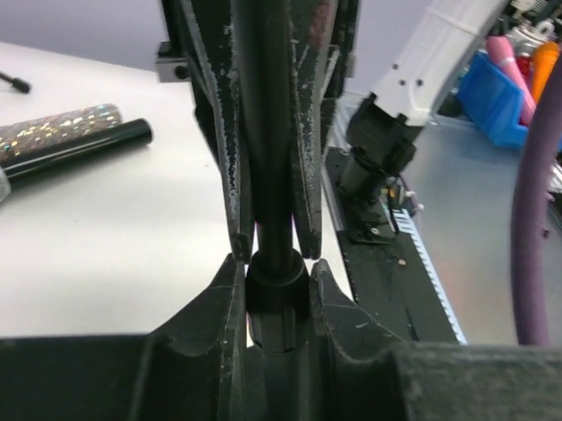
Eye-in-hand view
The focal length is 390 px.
Query: Tell me how far into the scene the point at (7, 128) sits, measured from the camera.
a) 7.9 inches
b) 3.7 inches
c) 16.8 inches
Result: c)
Query: Do you think the point at (120, 266) or the point at (425, 244) is closer to the camera?
a) the point at (120, 266)
b) the point at (425, 244)
Result: a)
Query: Depth of the point at (216, 68) from the viewer?
a) 3.9 inches
b) 1.9 inches
Result: a)
Query: How far is the point at (425, 244) located from the point at (7, 128)?
a) 21.4 inches
b) 6.4 inches
c) 11.7 inches
d) 3.5 inches
Result: a)
